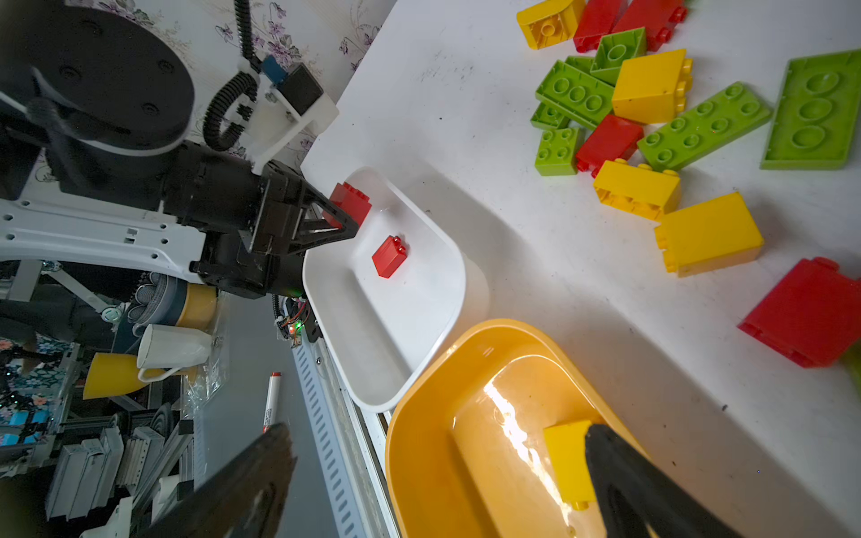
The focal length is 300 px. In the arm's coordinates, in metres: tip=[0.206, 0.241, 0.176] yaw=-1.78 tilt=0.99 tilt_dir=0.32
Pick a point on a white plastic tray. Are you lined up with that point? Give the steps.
White plastic tray: at (390, 322)
Going straight down, the gripper lands at: (574, 405)
Gap right in the image ≈ -0.195 m
Gap up in the image ≈ 0.078 m
Image right, in the arm's axes = (cos(yaw), sin(yaw)) = (cos(-1.78), sin(-1.78)) = (-0.208, -0.978)
Image up, in the arm's axes = (-sin(yaw), cos(yaw)) = (0.978, -0.208)
Move = gap right · image right + gap up · image up = -0.195 · (-0.208, -0.978) + 0.078 · (0.978, -0.208) = (0.117, 0.174) m
Goal = tip + move = (0.206, 0.241) + (0.117, 0.174) = (0.323, 0.415) m
Length of the move = √(0.117² + 0.174²) = 0.210 m
Lined up (within 0.02 m)? 0.210 ≥ 0.02, so no
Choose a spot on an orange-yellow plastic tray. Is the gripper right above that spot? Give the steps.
Orange-yellow plastic tray: at (471, 477)
Going straight down, the gripper lands at: (574, 405)
Gap right in the image ≈ -0.091 m
Gap up in the image ≈ -0.055 m
Image right, in the arm's axes = (cos(yaw), sin(yaw)) = (cos(-1.78), sin(-1.78)) = (-0.208, -0.978)
Image up, in the arm's axes = (-sin(yaw), cos(yaw)) = (0.978, -0.208)
Move = gap right · image right + gap up · image up = -0.091 · (-0.208, -0.978) + (-0.055) · (0.978, -0.208) = (-0.035, 0.100) m
Goal = tip + move = (0.206, 0.241) + (-0.035, 0.100) = (0.171, 0.341) m
Length of the move = √((-0.035)² + 0.100²) = 0.106 m
Lined up (within 0.02 m)? 0.106 ≥ 0.02, so no
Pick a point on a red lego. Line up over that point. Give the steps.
Red lego: at (611, 144)
Going straight down, the gripper lands at: (574, 405)
Gap right in the image ≈ 0.058 m
Gap up in the image ≈ 0.179 m
Image right, in the arm's axes = (cos(yaw), sin(yaw)) = (cos(-1.78), sin(-1.78)) = (-0.208, -0.978)
Image up, in the arm's axes = (-sin(yaw), cos(yaw)) = (0.978, -0.208)
Move = gap right · image right + gap up · image up = 0.058 · (-0.208, -0.978) + 0.179 · (0.978, -0.208) = (0.163, -0.094) m
Goal = tip + move = (0.206, 0.241) + (0.163, -0.094) = (0.369, 0.147) m
Length of the move = √(0.163² + (-0.094)²) = 0.188 m
Lined up before the move (within 0.02 m)? 0.188 ≥ 0.02, so no
